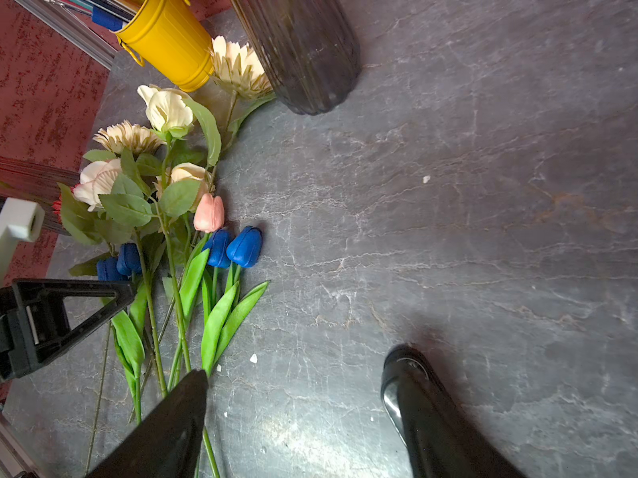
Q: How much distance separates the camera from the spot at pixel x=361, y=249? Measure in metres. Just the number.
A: 0.266
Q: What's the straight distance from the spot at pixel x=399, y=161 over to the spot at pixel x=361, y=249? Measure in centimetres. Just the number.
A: 8.9
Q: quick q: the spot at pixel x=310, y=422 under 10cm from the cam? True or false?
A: False.
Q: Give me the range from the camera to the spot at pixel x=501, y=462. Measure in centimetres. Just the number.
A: 6.2
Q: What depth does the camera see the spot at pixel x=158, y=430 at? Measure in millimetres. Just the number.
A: 66
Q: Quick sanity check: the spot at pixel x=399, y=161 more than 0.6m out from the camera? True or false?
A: False.
